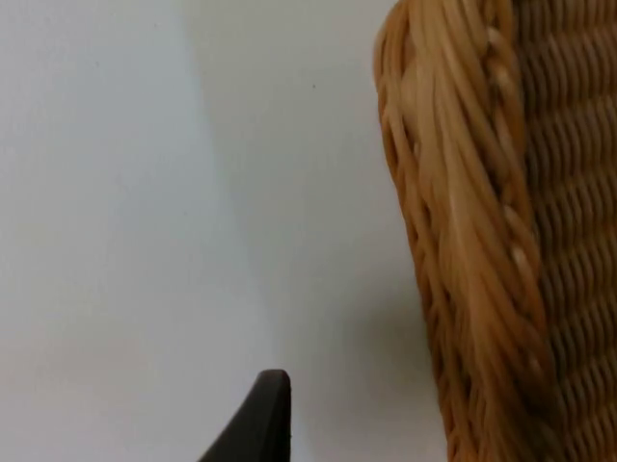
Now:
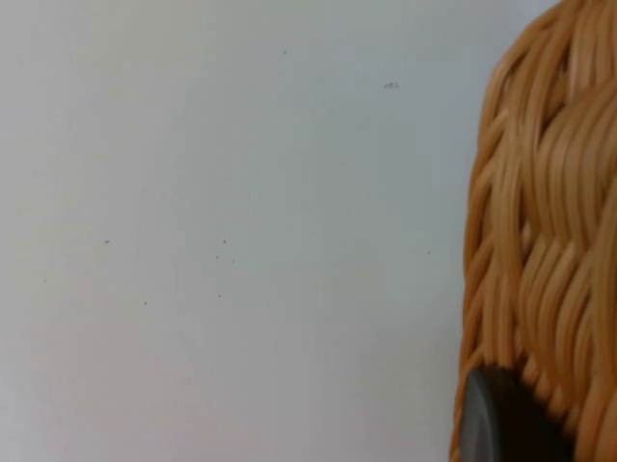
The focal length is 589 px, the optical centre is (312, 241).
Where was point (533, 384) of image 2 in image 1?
moved
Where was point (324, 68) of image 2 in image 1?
out of view
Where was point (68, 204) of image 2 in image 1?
out of view
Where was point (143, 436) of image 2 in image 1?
out of view
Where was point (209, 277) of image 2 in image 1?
out of view
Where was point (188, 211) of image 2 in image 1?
out of view
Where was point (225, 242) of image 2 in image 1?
out of view
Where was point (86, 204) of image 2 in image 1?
out of view
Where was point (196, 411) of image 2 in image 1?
out of view
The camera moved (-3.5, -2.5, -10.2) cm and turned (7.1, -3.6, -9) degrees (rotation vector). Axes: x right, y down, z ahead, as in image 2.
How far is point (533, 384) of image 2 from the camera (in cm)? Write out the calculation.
In image 1: it moved, so can't triangulate
Depth by eye: about 12.2 cm
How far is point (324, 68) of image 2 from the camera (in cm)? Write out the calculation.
In image 1: out of view, so can't triangulate
Depth by eye: about 23.7 cm
